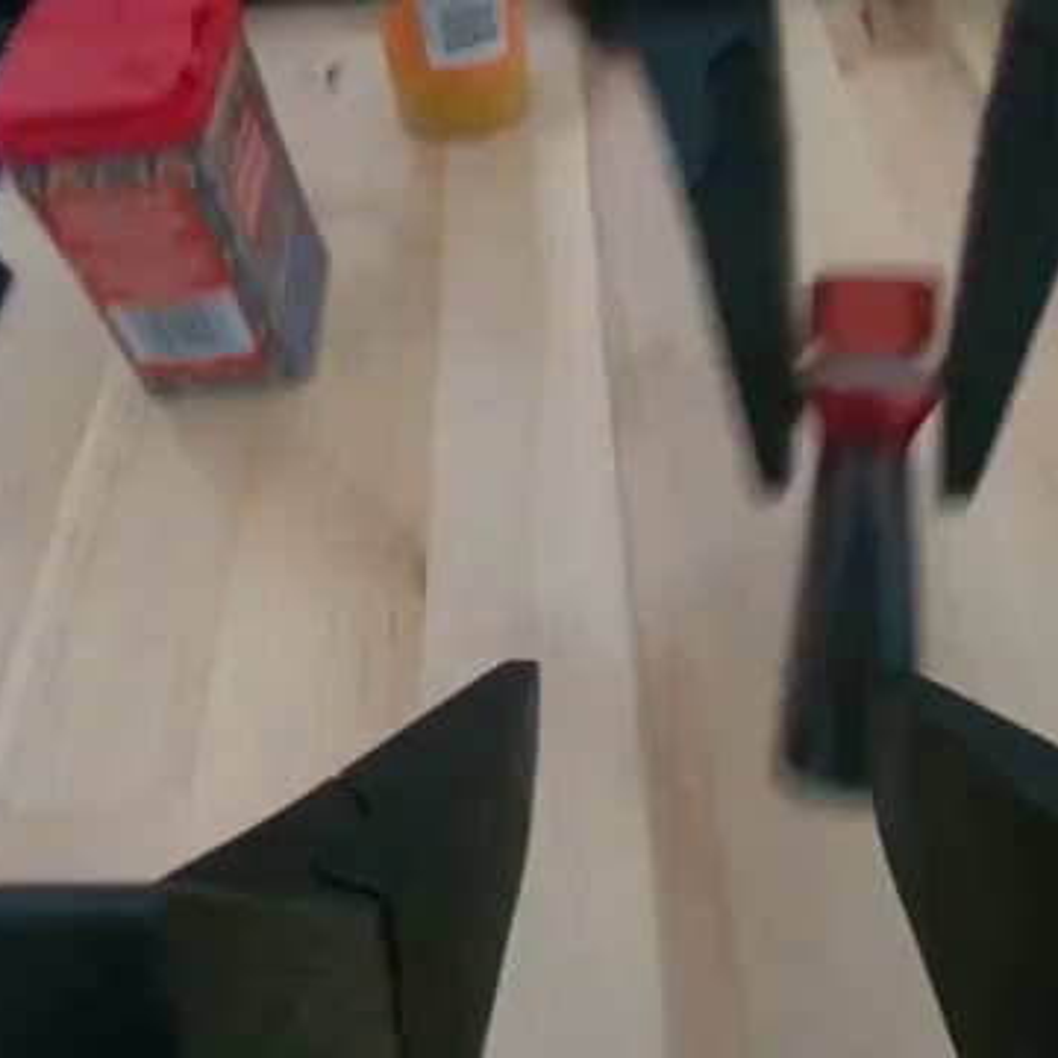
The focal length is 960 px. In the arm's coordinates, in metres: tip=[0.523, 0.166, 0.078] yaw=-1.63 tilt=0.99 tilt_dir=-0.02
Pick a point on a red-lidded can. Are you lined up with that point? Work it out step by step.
Red-lidded can: at (130, 133)
Where the gripper would land, going straight down: (710, 902)
Offset right in the image ≈ -0.115 m
Offset up in the image ≈ 0.130 m
Image right, in the arm's axes = (cos(yaw), sin(yaw)) = (cos(-1.63), sin(-1.63)) = (-0.059, -0.998)
Image up, in the arm's axes = (-sin(yaw), cos(yaw)) = (0.998, -0.059)
Move = offset right * image right + offset up * image up = -0.115 * (-0.059, -0.998) + 0.130 * (0.998, -0.059) = (0.137, 0.107) m
New position = tip + move = (0.523, 0.166) + (0.137, 0.107) = (0.660, 0.273) m
Distance to move = sqrt(0.137^2 + 0.107^2) = 0.174 m
Lined up (within 0.02 m)? 0.174 >= 0.02, so no
